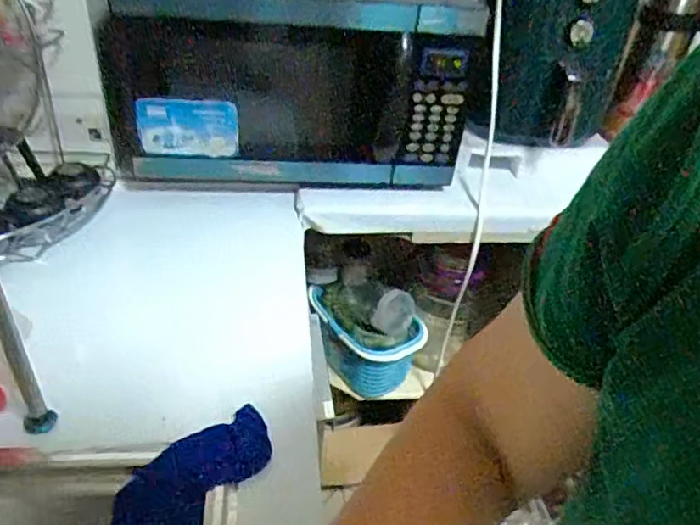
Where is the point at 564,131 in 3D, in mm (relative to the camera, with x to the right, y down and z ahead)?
(356, -218, 961)

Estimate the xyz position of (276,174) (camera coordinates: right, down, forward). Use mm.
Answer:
(-119, -143, 925)

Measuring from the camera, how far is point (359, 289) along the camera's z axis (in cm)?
124.3

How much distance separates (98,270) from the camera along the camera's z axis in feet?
2.985

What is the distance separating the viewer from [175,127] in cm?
85.3

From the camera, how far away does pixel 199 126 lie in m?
0.855

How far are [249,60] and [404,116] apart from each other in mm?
243

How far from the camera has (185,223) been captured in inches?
37.77

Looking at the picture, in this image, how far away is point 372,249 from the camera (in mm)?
1199

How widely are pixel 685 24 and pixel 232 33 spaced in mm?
783

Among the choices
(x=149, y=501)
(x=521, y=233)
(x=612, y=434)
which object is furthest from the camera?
(x=521, y=233)

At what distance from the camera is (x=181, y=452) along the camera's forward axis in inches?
21.61

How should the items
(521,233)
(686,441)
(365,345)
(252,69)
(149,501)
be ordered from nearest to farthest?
(686,441)
(149,501)
(252,69)
(521,233)
(365,345)

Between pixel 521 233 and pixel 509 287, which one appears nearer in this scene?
pixel 521 233

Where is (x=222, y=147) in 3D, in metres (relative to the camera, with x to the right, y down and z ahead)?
(-0.197, -0.179, 0.886)

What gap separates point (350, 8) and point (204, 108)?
0.842 feet

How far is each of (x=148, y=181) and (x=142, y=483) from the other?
52.7cm

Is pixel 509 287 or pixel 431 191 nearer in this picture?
pixel 431 191

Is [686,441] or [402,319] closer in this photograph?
[686,441]

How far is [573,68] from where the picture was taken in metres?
0.889

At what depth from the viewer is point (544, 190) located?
102.9cm

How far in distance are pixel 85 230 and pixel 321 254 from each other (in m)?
0.463

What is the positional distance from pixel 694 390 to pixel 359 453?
1.283 m
